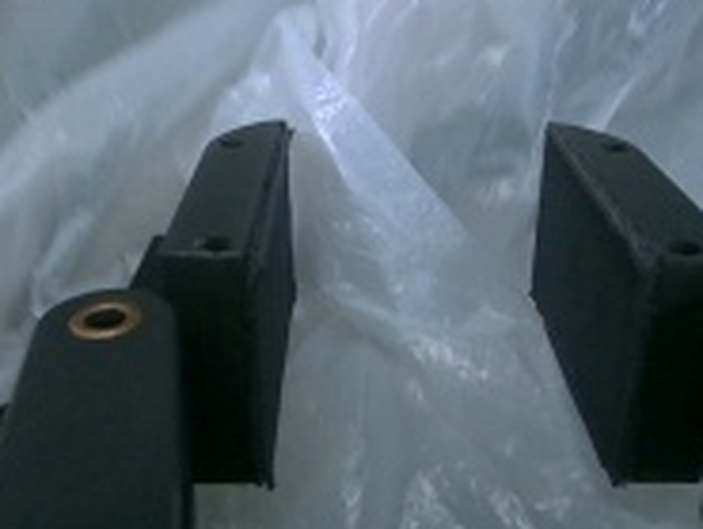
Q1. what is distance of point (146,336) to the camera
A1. 7.5 cm

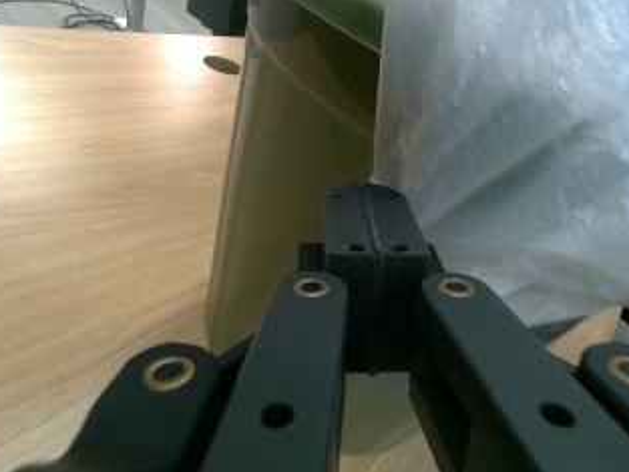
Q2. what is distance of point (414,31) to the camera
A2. 10.2 cm

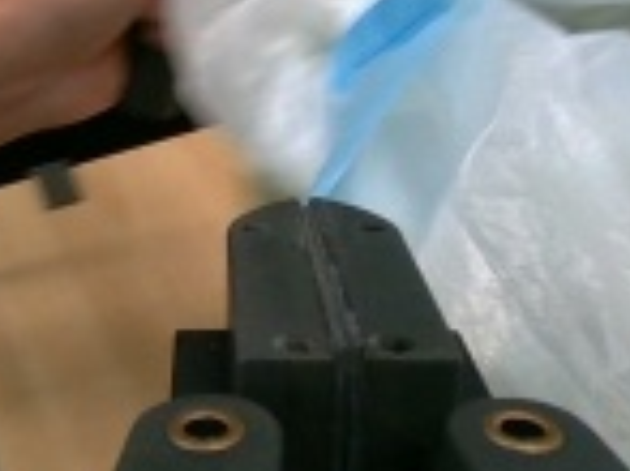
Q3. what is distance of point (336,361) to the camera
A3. 8.4 cm

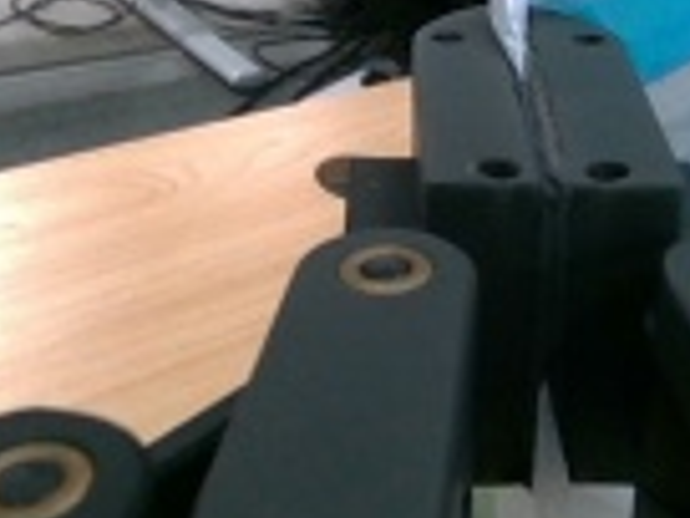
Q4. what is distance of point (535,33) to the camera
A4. 11.5 cm

